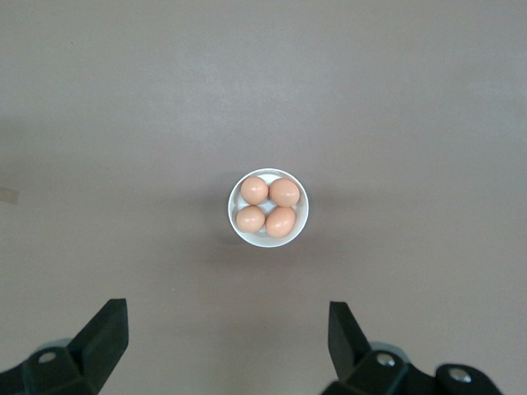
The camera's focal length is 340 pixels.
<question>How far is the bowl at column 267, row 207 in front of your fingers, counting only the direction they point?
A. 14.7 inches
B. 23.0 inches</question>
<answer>A</answer>
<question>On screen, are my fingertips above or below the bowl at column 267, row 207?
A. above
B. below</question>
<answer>B</answer>
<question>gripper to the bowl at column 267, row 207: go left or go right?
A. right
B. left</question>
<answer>A</answer>
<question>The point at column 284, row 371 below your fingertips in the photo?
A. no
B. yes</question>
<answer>B</answer>
